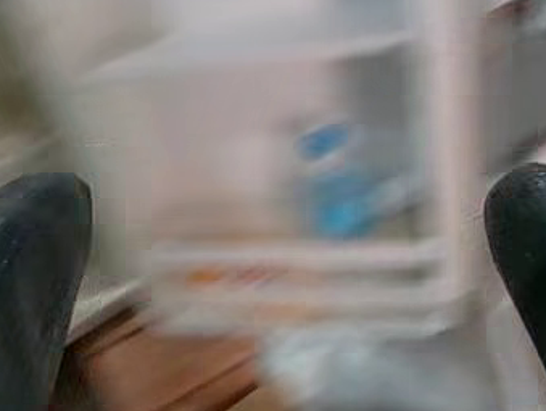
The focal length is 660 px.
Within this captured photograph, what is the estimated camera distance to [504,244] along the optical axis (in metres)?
0.099

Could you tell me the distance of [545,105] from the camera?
35.33 inches

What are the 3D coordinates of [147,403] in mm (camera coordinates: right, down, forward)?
(-170, 266, 892)

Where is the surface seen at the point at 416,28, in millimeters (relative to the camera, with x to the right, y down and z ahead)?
(115, -143, 522)

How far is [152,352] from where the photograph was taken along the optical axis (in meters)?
0.943

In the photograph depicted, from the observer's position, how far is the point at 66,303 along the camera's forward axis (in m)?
0.092

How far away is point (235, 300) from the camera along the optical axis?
2.448 ft

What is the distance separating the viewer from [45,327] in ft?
0.267

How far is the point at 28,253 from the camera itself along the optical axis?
7.5 cm

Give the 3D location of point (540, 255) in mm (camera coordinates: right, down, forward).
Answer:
(36, 7, 89)

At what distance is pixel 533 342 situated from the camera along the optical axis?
0.308 feet

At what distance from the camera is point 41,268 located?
79 mm
